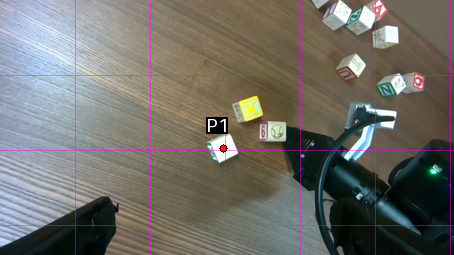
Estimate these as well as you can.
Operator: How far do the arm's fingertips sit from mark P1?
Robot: 21.2 cm
